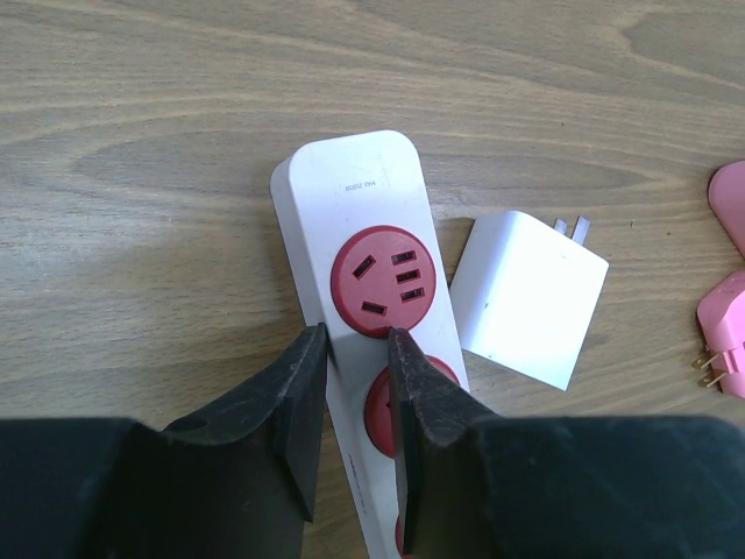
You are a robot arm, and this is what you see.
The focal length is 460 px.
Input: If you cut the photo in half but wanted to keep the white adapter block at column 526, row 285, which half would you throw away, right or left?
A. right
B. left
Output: B.
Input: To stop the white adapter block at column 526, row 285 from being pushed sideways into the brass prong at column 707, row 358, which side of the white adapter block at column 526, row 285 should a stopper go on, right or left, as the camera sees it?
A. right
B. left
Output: A.
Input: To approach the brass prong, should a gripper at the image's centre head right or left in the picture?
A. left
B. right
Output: B.
